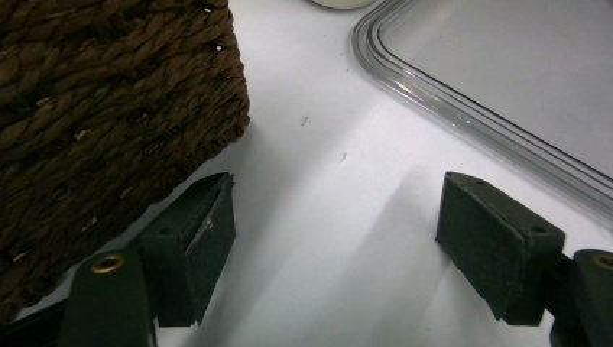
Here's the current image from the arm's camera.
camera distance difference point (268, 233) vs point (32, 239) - 1.0 inches
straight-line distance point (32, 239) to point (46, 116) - 1.3 inches
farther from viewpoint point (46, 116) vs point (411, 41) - point (411, 41)
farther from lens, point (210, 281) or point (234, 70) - point (234, 70)
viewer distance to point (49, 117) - 2.6 inches
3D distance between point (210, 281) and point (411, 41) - 5.4 inches
